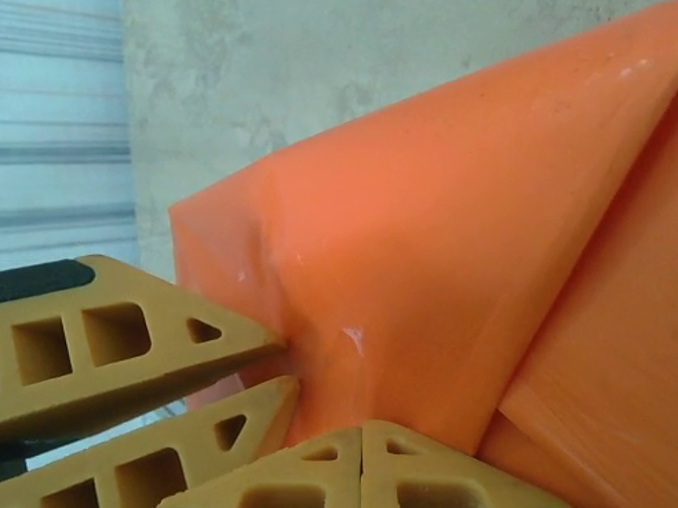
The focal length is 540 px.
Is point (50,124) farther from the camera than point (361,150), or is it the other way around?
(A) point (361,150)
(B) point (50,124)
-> B
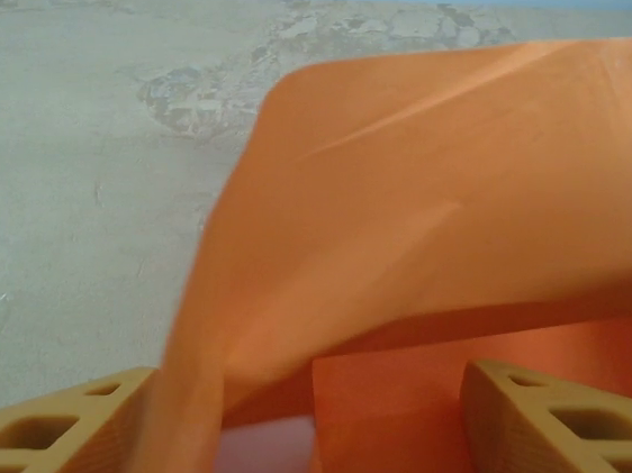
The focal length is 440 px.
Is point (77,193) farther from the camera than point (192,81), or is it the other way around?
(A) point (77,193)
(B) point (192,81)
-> B
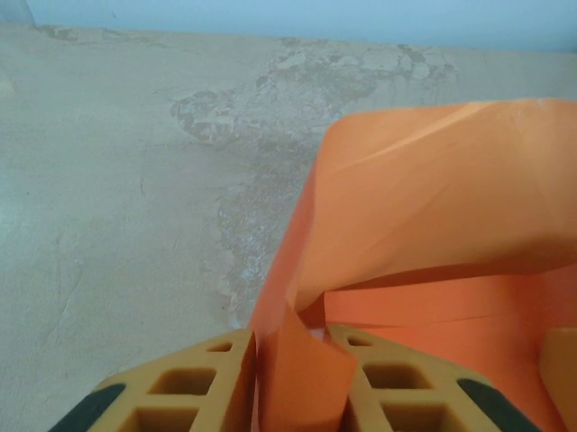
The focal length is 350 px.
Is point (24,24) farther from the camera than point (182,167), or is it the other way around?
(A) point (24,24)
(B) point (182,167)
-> A
